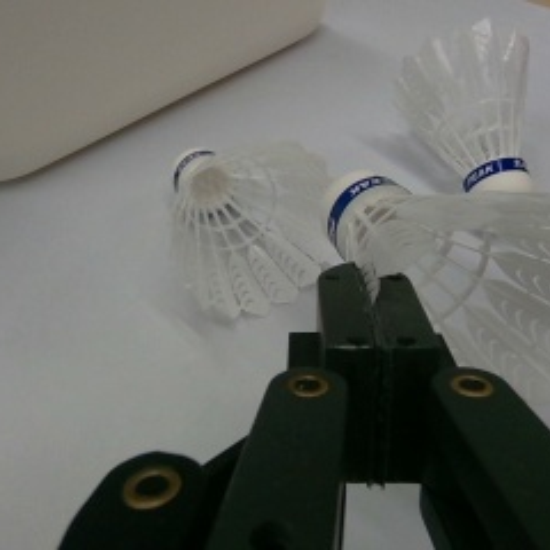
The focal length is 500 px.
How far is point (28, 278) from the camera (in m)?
0.20
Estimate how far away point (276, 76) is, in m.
0.29
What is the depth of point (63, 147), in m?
0.24
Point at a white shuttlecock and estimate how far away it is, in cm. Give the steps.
Location: (250, 250)
Edges: (244, 148), (258, 315)
Apparent span = sqrt((258 - 244)^2 + (315 - 148)^2) = 168 px
Physical span: about 6.7 cm
Depth = focal length * physical span / apparent span = 500 * 6.7 / 168 = 19.9 cm
